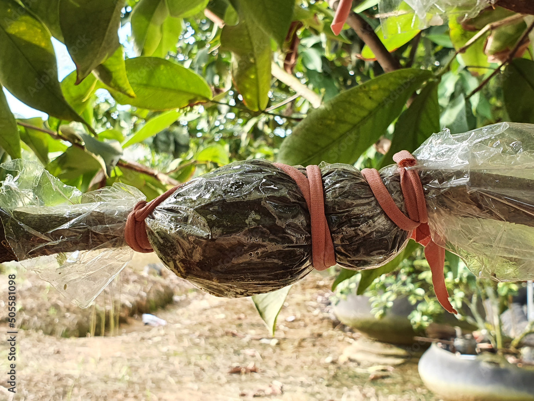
Can I get the width of the green leaf seen at (351, 120) (cm)? A rough figure will do.

4 cm

What's the depth of the tree twig seen at (120, 163) in this frame (cm)? A rough figure will do.

52 cm

Figure out whether the knotted fabric tie seen at (414, 217) or the green leaf seen at (351, 120) is nearer the camera.

the knotted fabric tie

